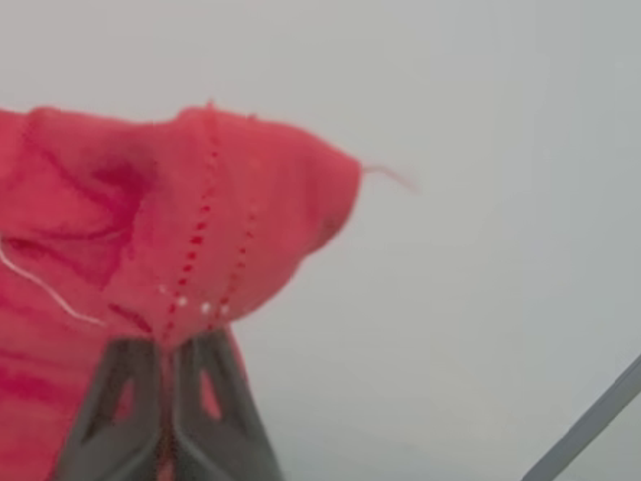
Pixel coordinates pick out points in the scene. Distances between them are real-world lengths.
From the point at 452,176, how far is the point at 609,334? Roughly is fine.
Answer:
approximately 18 cm
From the point at 363,447, how far is the point at 419,234? Roughly is fine.
Answer:
approximately 23 cm
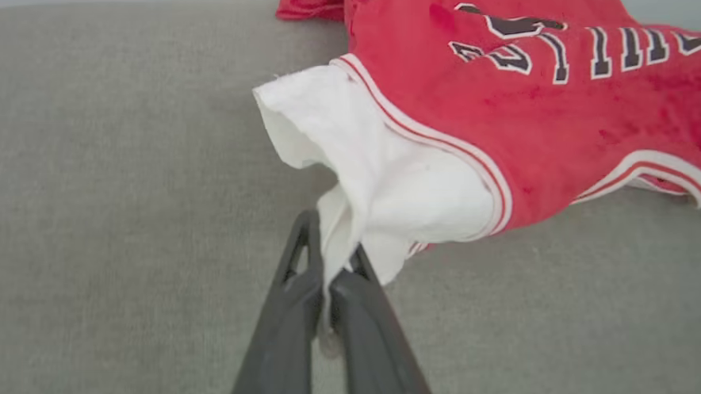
From the garment at pixel 534,101, how far is the point at 93,21? Roughly is fine.
Answer:
approximately 32 cm
From the point at 144,251, how far is the point at 508,388? Roughly is fine.
Answer:
approximately 21 cm
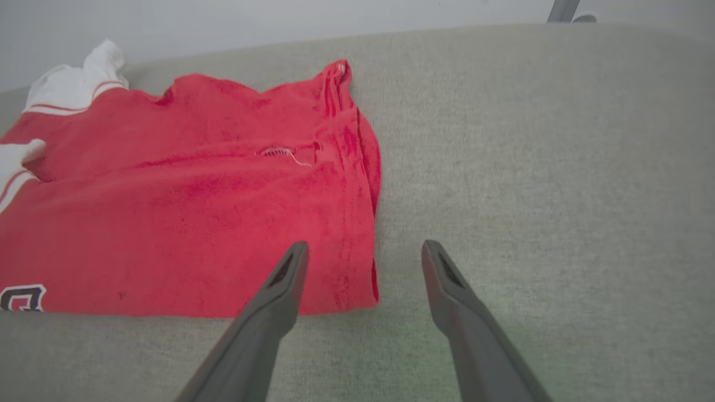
From the point at 375,365, how far is the pale wall at pixel 279,20? Roughly is fine.
Answer:
approximately 50 cm
From the red cloth at pixel 195,223, how far is the point at 476,145? Roughly is fine.
Answer:
approximately 21 cm
